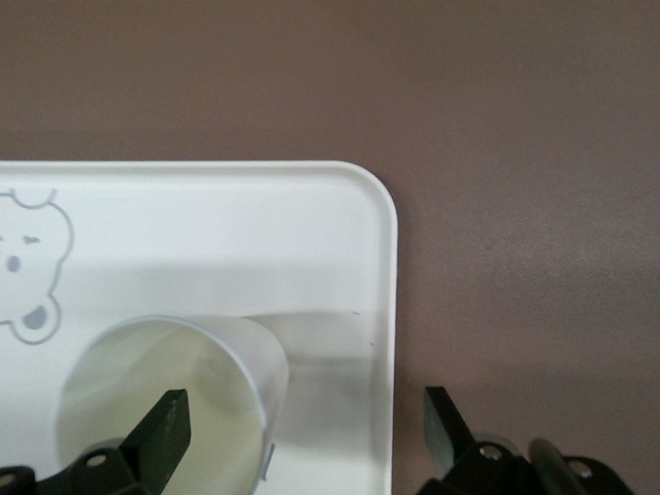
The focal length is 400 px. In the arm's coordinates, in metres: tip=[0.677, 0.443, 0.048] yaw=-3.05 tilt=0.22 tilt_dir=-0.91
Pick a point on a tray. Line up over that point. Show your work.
Tray: pixel (207, 237)
Going straight down, the gripper lands at: (322, 368)
Offset right in the picture ≈ -0.064 m
Offset up in the picture ≈ 0.071 m
Picture right, in the arm's axes = (cos(yaw), sin(yaw)) = (cos(-3.05), sin(-3.05)) = (-0.996, -0.091)
Picture up, in the arm's axes = (-sin(yaw), cos(yaw)) = (0.091, -0.996)
Move = offset right × picture right + offset up × picture up = -0.064 × (-0.996, -0.091) + 0.071 × (0.091, -0.996) = (0.070, -0.065) m
Goal = tip + move = (0.677, 0.443) + (0.070, -0.065) = (0.747, 0.378) m
Distance to move = √(0.070² + (-0.065)²) = 0.096 m
Lined up before the move (within 0.02 m)? 0.096 ≥ 0.02, so no
